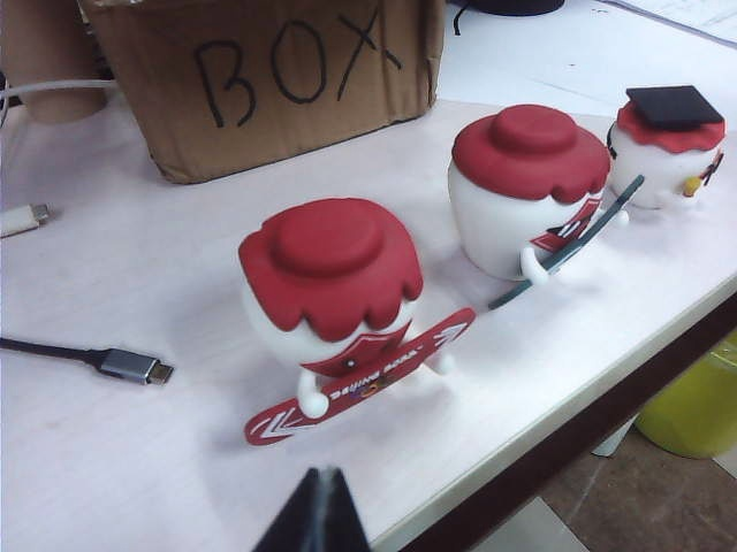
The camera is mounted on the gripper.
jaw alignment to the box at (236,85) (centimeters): left by 7.1; up by 3.2
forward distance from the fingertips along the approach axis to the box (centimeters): 23.9
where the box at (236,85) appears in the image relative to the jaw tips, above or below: above
